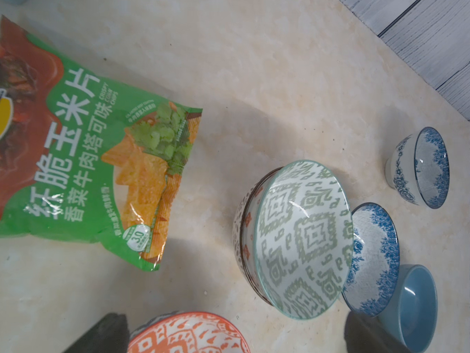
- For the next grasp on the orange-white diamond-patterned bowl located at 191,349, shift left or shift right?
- Left.
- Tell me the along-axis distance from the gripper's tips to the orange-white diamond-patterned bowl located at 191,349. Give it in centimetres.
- About 5.4 centimetres.
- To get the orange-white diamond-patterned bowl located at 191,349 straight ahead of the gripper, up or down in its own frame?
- Down.
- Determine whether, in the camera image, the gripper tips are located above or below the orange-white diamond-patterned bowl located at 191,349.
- Above.
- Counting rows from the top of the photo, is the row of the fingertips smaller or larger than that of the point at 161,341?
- Smaller.
